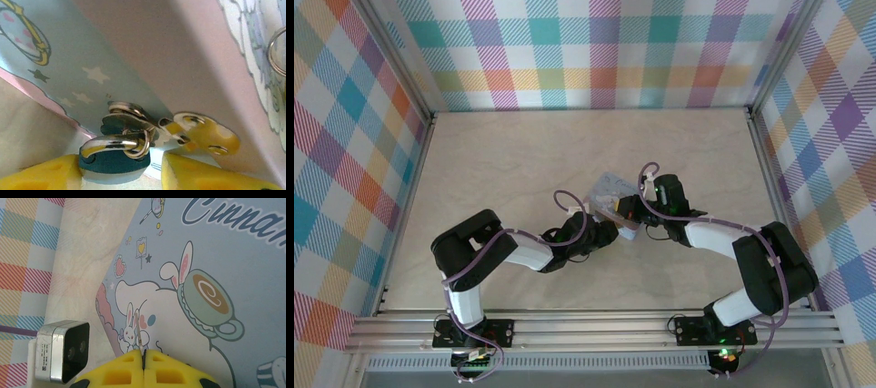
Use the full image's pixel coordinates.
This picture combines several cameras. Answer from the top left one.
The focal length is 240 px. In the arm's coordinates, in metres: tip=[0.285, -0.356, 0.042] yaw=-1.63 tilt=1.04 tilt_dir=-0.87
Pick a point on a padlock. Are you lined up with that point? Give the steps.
Padlock: pixel (112, 159)
Spot straight below the gripper: (120, 166)
Gap right in the picture ≈ -0.012 m
Gap up in the picture ≈ 0.004 m
Picture right, in the arm's axes = (cos(yaw), sin(yaw)) = (cos(-1.63), sin(-1.63)) = (-0.059, -0.998)
Picture up, in the arm's axes = (-sin(yaw), cos(yaw)) = (0.998, -0.059)
Move = gap right × picture right + gap up × picture up = -0.012 × (-0.059, -0.998) + 0.004 × (0.998, -0.059) = (0.005, 0.012) m
New position = tip + move = (0.285, -0.356) + (0.005, 0.012) = (0.290, -0.344) m
Length of the move = √(0.005² + 0.012²) = 0.013 m
Lined up (within 0.02 m)? 0.013 < 0.02, so yes
